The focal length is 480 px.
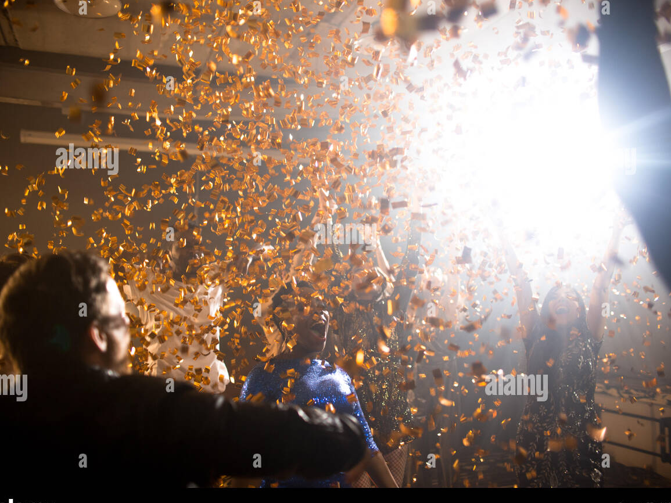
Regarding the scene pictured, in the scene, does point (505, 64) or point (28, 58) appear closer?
point (505, 64)

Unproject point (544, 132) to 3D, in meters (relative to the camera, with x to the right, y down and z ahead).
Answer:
(1.55, -0.88, 3.54)

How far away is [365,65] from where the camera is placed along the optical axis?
4.74 metres

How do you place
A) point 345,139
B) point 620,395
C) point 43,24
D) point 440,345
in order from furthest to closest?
point 345,139 > point 620,395 > point 43,24 > point 440,345

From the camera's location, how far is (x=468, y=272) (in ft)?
17.2

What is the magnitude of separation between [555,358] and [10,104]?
20.9 feet

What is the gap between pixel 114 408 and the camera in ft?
3.10

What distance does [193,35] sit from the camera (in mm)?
4133

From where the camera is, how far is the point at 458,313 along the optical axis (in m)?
4.13

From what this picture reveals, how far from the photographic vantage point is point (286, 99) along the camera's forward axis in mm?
5604

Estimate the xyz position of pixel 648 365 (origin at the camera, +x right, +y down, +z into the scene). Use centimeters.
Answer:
(430, 157, 644)

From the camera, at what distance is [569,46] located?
152 inches

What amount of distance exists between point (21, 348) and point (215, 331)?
1.74m

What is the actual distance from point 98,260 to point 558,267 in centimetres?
679

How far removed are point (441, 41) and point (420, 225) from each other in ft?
6.43

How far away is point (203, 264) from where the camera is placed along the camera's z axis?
2793mm

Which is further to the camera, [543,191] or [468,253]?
[543,191]

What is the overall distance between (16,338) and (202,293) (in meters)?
1.95

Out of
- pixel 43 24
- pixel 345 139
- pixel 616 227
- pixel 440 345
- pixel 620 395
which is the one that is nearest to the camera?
pixel 616 227

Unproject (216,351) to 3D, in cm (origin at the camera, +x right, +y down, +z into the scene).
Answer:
(-74, 62, 297)

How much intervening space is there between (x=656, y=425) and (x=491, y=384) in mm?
1666

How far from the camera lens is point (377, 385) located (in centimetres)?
276
